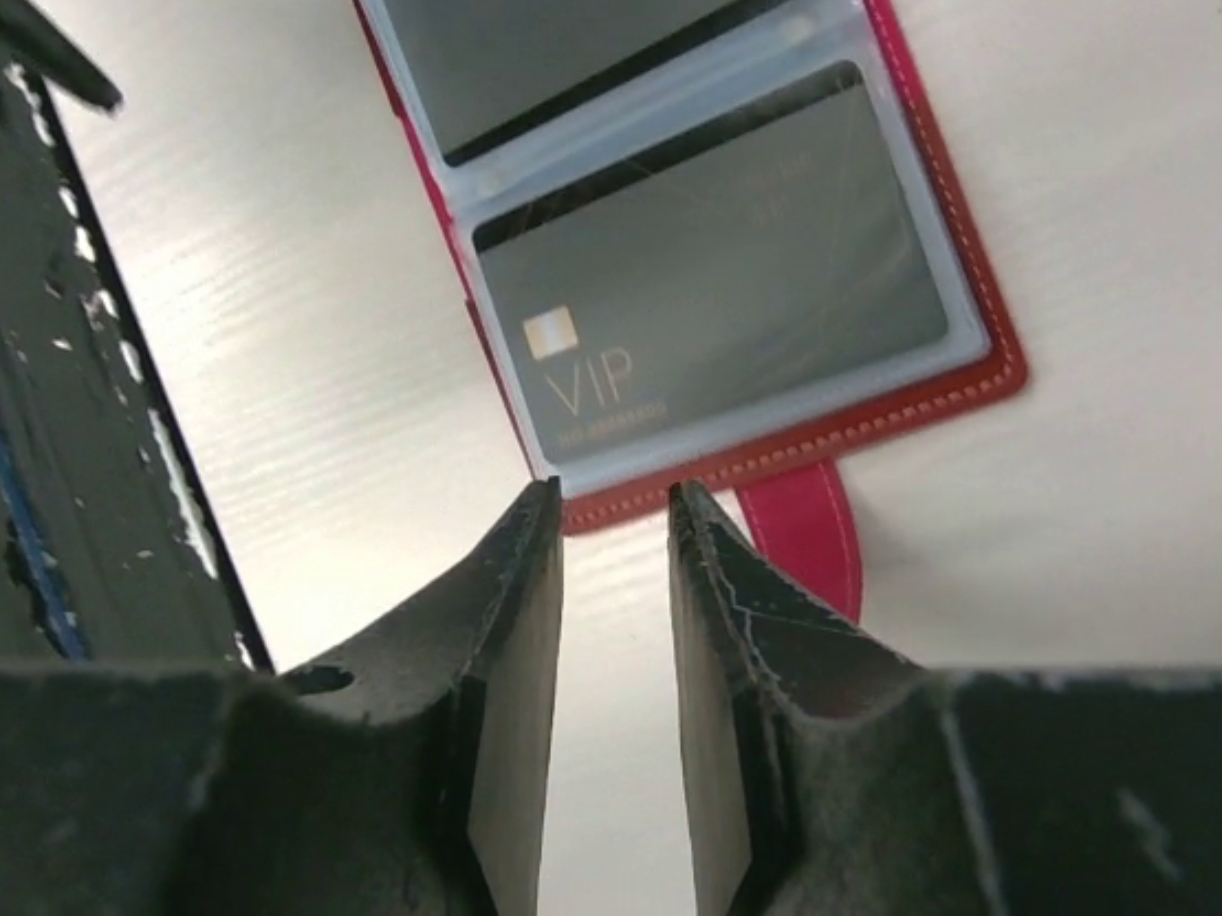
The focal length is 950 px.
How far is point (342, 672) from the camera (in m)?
0.076
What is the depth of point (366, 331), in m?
0.227
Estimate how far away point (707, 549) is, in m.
0.111
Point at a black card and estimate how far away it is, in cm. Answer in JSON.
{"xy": [707, 278], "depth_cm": 18.6}
